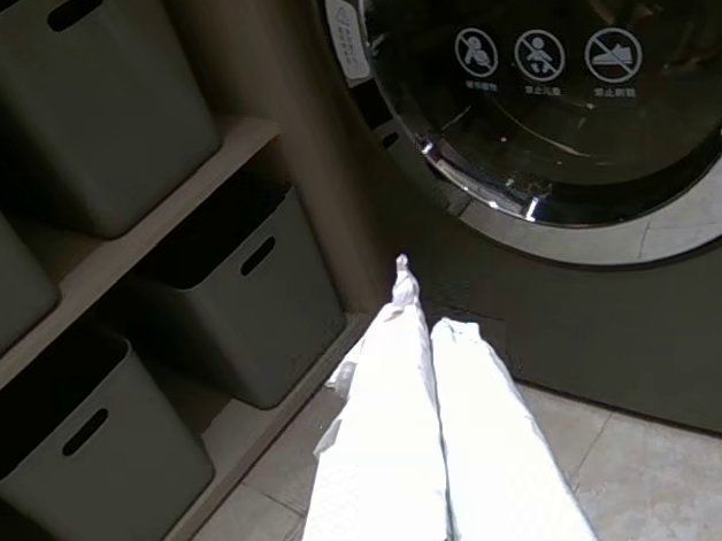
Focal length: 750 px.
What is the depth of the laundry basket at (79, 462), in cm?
101.9
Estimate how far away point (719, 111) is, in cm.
69.6
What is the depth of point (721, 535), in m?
0.963
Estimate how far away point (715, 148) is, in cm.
71.9
